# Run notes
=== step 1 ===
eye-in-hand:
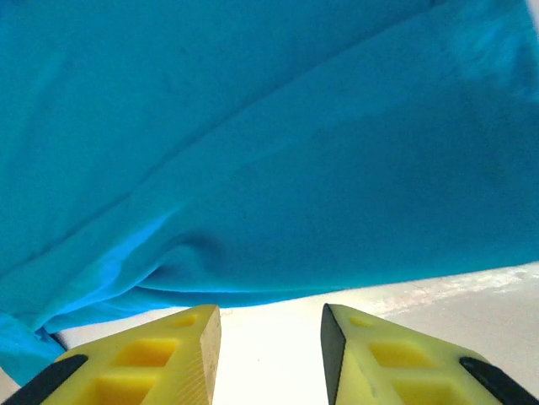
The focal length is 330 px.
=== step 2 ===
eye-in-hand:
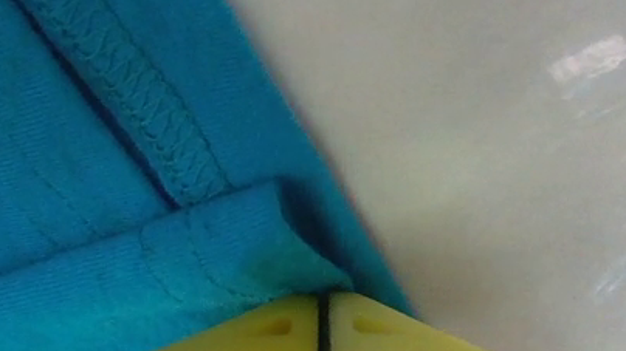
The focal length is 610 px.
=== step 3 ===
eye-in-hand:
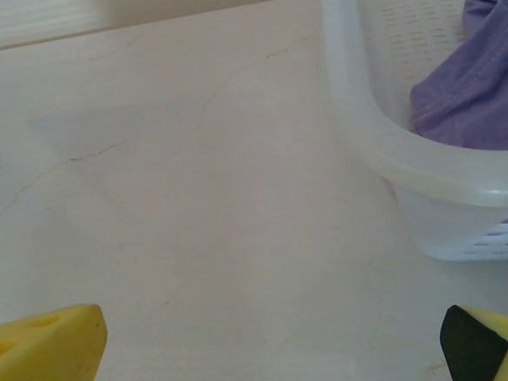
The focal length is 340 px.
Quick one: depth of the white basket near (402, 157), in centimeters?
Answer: Approximately 8 cm.
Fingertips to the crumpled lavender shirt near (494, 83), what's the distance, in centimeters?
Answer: Approximately 19 cm.
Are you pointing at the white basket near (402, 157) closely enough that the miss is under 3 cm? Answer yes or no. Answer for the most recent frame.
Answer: No.
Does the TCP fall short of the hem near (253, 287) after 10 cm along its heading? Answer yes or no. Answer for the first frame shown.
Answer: No.
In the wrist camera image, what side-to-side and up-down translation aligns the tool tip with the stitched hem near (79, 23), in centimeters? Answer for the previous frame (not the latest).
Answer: 3 cm to the left; 5 cm up.
